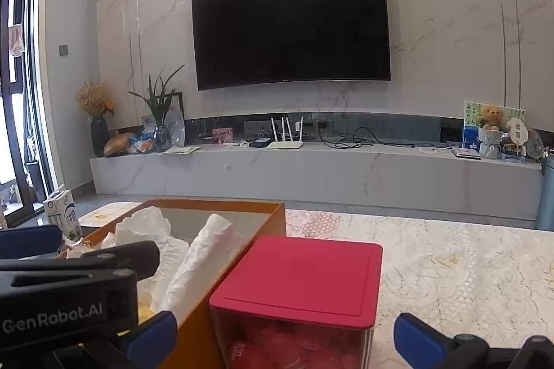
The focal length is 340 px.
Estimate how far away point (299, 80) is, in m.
1.842
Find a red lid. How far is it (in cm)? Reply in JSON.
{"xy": [295, 279], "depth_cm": 26.5}
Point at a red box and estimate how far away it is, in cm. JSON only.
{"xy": [295, 312], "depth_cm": 22.9}
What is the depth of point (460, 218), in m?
1.655
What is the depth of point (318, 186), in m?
1.919
